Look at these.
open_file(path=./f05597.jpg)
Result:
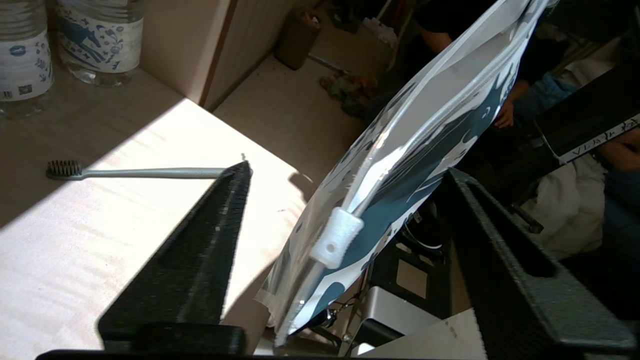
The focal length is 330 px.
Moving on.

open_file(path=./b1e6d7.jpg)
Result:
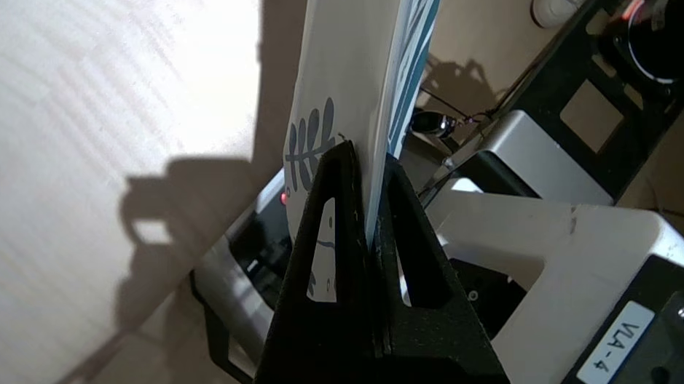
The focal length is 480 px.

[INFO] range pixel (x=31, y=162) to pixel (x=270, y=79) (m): 0.143
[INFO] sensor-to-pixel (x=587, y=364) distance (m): 0.202
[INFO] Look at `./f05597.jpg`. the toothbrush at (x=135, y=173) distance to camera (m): 0.297
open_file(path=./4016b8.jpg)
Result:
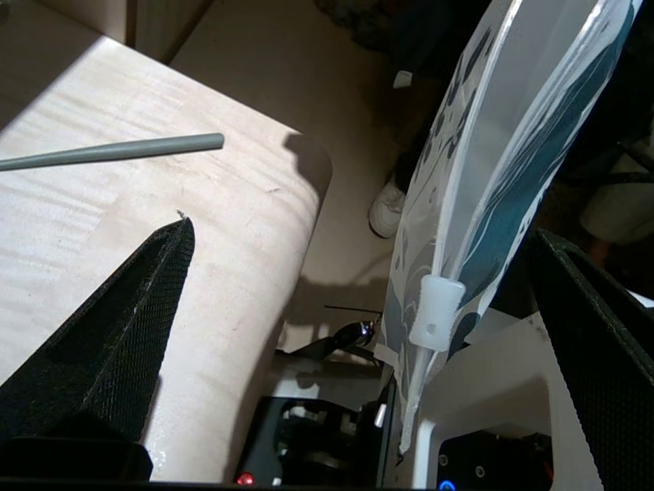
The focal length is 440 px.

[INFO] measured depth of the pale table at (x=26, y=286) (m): 0.232
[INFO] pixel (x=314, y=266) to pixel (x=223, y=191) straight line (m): 0.862
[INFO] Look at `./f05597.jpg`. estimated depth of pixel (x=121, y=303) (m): 0.066
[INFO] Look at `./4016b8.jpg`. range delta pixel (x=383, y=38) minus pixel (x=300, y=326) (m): 0.712
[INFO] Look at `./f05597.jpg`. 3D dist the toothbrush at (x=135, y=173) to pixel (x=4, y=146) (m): 0.095
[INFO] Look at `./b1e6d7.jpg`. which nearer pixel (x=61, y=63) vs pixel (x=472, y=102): pixel (x=61, y=63)
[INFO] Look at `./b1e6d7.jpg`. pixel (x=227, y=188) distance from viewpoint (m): 0.289
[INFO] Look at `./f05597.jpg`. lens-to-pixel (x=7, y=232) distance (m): 0.226
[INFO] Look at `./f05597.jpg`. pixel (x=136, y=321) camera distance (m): 0.063
